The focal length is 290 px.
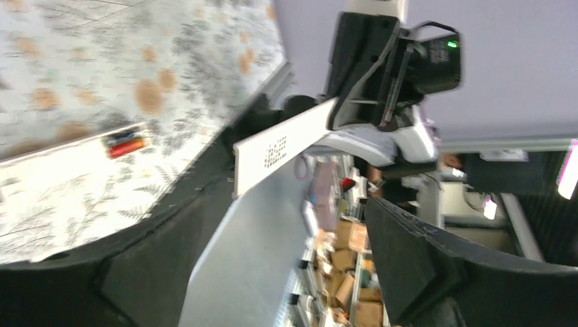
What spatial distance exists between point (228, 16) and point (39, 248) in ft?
1.51

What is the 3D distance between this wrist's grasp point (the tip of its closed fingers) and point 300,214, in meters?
0.73

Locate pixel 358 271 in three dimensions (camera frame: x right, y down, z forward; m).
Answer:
(0.926, 1.422, 3.959)

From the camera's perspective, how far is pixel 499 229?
4.30m

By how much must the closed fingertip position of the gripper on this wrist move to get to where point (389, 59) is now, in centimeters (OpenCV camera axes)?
(9.6, -12.0, 12.7)

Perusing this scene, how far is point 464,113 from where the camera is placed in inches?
31.29

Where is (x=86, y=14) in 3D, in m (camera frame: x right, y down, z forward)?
(-0.203, -0.151, 0.289)

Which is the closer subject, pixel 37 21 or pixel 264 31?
pixel 37 21

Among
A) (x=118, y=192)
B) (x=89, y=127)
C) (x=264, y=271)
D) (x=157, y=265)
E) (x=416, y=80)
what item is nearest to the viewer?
(x=157, y=265)

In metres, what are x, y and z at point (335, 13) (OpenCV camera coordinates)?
(0.109, -0.374, 0.714)

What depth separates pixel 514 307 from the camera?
0.179 ft

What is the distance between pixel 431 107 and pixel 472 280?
0.84 metres

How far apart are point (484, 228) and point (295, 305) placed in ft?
15.19

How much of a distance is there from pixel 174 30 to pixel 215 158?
0.20m

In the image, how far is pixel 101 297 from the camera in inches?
2.65

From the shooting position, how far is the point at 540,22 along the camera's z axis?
62.6 centimetres

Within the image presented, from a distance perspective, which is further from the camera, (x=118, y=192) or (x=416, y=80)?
(x=416, y=80)

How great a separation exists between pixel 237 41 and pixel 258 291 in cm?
50.7

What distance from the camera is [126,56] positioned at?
1.081 ft

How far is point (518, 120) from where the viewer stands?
2.535 ft

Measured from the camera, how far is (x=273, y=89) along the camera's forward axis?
0.70 m

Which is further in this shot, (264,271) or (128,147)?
(264,271)

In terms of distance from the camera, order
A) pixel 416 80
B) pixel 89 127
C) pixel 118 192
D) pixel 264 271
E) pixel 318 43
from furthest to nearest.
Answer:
pixel 318 43
pixel 264 271
pixel 416 80
pixel 118 192
pixel 89 127

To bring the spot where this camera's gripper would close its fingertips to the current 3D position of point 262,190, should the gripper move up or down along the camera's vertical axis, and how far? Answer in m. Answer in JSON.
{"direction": "down", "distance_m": 0.033}

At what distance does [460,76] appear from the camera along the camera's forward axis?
32.7 cm

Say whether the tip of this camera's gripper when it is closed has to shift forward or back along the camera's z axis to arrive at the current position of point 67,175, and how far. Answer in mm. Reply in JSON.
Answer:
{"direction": "forward", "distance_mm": 97}

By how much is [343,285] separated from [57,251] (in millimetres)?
3746
